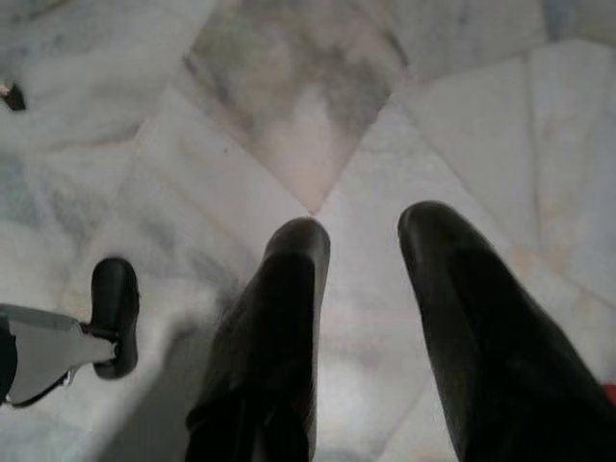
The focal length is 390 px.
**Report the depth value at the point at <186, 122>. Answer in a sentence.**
The depth is 622 millimeters.

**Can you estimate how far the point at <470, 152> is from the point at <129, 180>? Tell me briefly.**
~565 millimeters

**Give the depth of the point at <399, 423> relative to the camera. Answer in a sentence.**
I'd estimate 676 millimeters.

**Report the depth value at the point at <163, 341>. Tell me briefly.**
About 633 millimeters from the camera.

